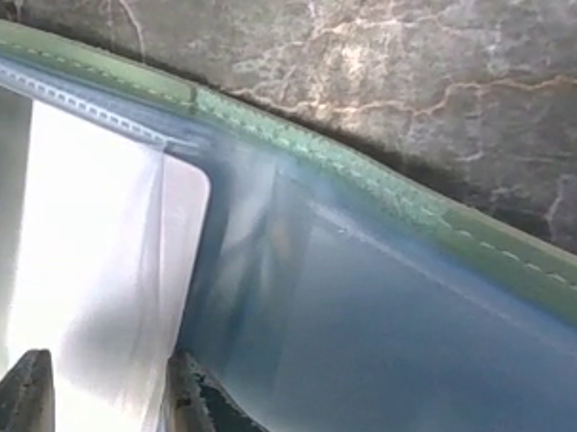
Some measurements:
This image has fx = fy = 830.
the spot at 115,353 distance from lens	15.0cm
the spot at 417,223 depth value	12.2cm
the spot at 391,295 camera range	12.6cm
distance camera to the spot at 126,25	13.3cm
the spot at 147,37 camera distance	13.2cm
